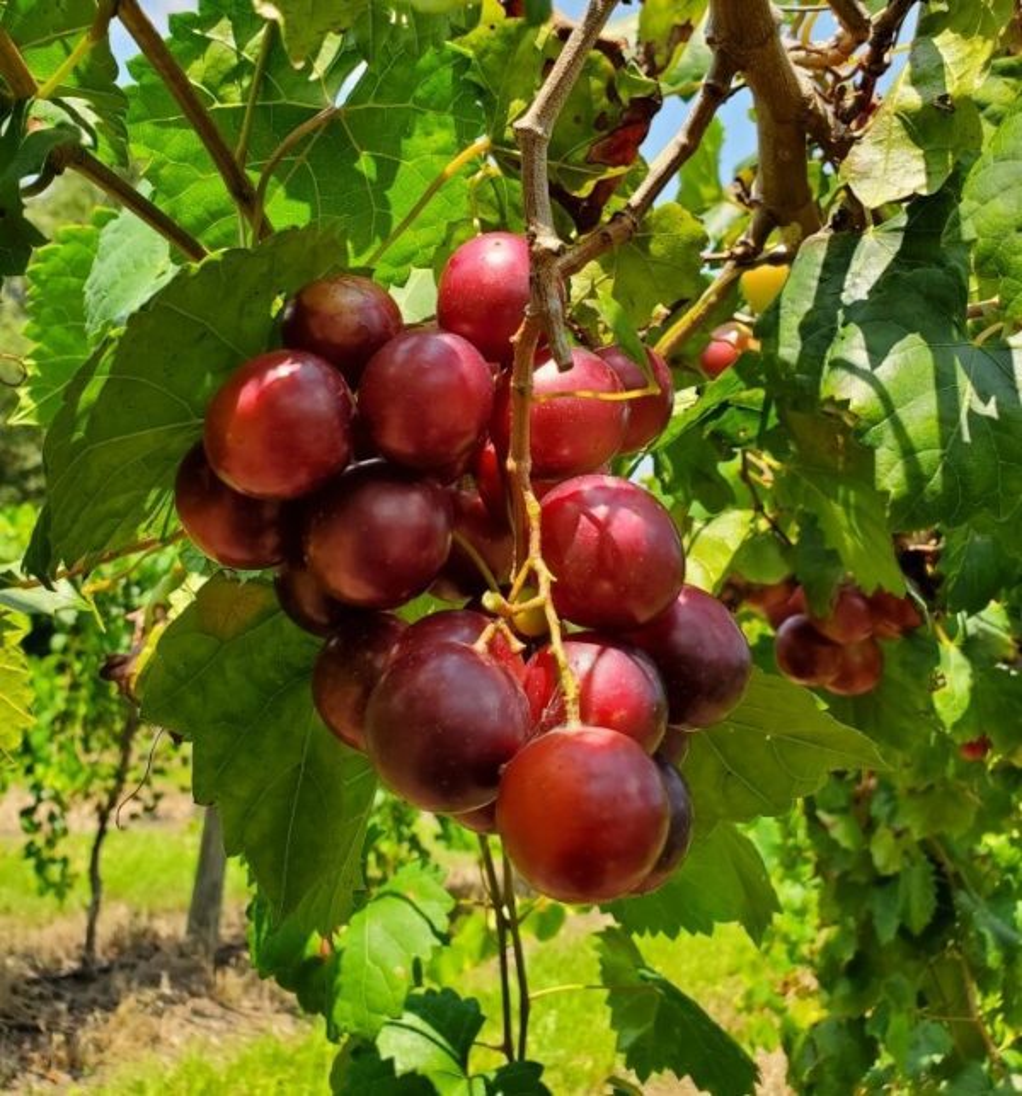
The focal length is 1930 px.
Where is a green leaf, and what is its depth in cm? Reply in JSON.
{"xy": [264, 747], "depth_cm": 34.6}
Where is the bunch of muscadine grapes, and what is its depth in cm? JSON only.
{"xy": [433, 519], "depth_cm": 30.2}
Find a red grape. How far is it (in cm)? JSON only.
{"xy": [583, 814], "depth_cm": 26.0}
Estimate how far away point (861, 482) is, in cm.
41.9
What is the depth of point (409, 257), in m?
0.421
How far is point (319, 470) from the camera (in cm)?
30.1
